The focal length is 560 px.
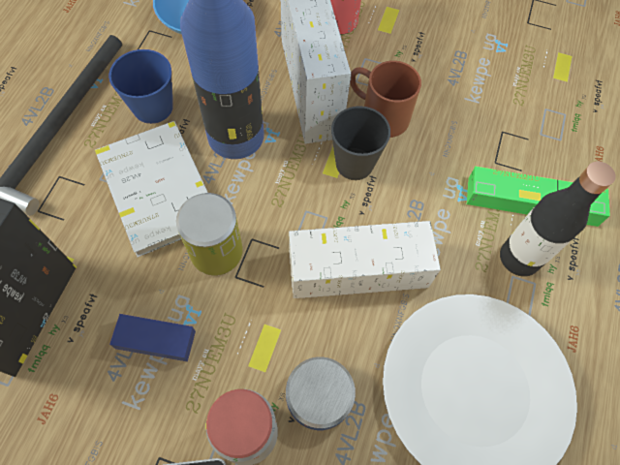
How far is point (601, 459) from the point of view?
689 mm

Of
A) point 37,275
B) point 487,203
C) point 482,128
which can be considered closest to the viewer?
point 37,275

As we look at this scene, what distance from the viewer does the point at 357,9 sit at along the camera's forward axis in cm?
93.0

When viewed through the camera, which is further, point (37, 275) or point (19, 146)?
point (19, 146)

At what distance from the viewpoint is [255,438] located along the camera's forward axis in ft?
1.889

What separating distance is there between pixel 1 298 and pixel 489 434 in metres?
0.600

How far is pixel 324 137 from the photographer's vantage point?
0.864 metres

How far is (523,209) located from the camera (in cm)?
81.7

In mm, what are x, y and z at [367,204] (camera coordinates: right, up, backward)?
(85, 41, -829)

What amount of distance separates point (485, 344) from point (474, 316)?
0.039 meters

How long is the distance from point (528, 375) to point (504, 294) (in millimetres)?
113

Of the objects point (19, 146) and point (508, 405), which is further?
point (19, 146)

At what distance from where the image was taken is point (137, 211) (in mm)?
794

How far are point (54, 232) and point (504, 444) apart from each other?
66.4 centimetres

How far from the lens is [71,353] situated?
0.726 m

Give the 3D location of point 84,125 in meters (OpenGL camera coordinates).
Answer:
(-0.352, 0.167, -0.875)

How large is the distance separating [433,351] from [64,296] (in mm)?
500

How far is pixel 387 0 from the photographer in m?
1.004

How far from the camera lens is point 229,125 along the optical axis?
777 millimetres

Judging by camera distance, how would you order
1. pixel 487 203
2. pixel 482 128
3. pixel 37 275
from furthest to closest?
pixel 482 128 → pixel 487 203 → pixel 37 275

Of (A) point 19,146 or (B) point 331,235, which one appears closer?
(B) point 331,235

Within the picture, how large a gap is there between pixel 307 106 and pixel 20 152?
1.401 ft

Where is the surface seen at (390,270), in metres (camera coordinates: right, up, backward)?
(0.103, -0.049, -0.711)
